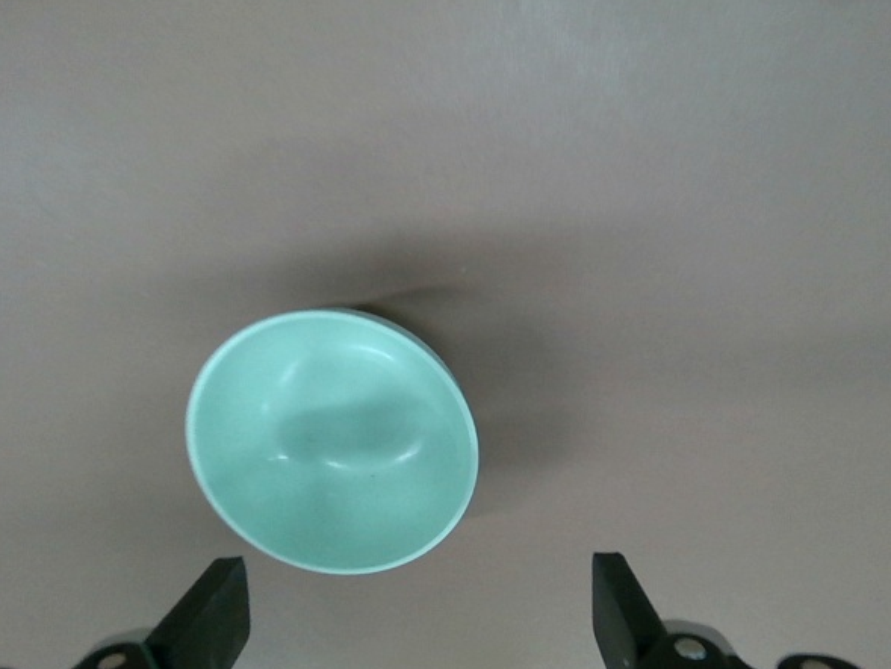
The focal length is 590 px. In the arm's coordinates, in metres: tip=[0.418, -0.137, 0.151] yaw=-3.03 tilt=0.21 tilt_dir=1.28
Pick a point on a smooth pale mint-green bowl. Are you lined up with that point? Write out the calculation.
Smooth pale mint-green bowl: at (332, 444)
Spot straight below the gripper: (455, 394)
Gap right in the image ≈ -0.071 m
Gap up in the image ≈ -0.039 m
Image right, in the arm's axes = (cos(yaw), sin(yaw)) = (cos(-3.03), sin(-3.03)) = (-0.994, -0.111)
Image up, in the arm's axes = (-sin(yaw), cos(yaw)) = (0.111, -0.994)
Move = gap right · image right + gap up · image up = -0.071 · (-0.994, -0.111) + (-0.039) · (0.111, -0.994) = (0.066, 0.047) m
Target = tip + move = (0.418, -0.137) + (0.066, 0.047) = (0.484, -0.090) m
Length of the move = √(0.066² + 0.047²) = 0.081 m
Lined up (within 0.02 m)? 0.081 ≥ 0.02, so no
